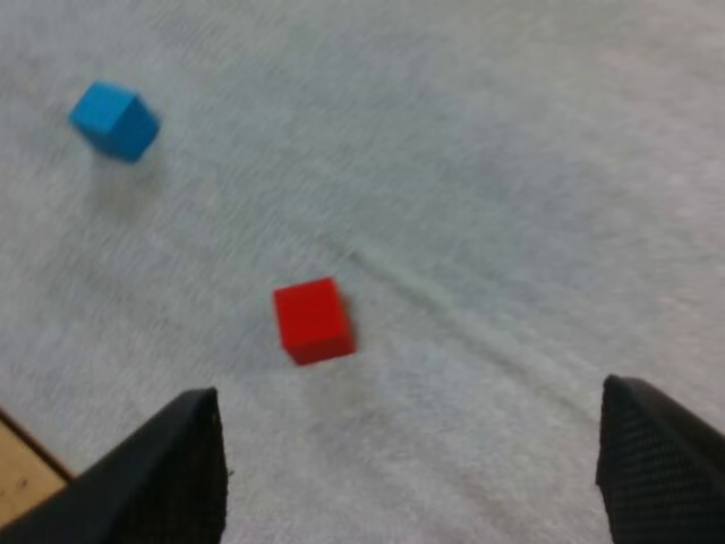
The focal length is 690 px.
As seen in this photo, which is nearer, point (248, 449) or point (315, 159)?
point (248, 449)

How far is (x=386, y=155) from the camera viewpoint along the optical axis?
19.36 inches

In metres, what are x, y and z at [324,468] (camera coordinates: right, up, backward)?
(-0.027, -0.109, -0.404)

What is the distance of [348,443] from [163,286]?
168 millimetres

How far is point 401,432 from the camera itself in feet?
1.335

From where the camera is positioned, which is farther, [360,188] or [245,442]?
[360,188]

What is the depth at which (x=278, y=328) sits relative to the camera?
40.3 cm

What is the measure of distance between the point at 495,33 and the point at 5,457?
447 millimetres

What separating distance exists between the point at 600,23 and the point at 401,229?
22.1cm

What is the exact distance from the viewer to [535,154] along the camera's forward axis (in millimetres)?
476

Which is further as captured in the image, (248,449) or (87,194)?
(87,194)

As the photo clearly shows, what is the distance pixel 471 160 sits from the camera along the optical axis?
481mm

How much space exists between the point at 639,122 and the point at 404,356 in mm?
230

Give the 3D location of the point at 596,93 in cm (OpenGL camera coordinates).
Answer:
(15.9, 13.3, -49.0)

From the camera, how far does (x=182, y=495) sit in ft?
0.292

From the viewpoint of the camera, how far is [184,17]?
1.889 feet

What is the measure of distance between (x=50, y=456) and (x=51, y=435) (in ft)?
0.041

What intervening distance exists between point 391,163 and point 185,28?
0.224m

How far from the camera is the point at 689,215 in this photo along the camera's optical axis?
1.453 ft

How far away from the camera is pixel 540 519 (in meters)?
0.379

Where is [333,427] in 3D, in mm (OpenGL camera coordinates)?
(-22, -87, -413)
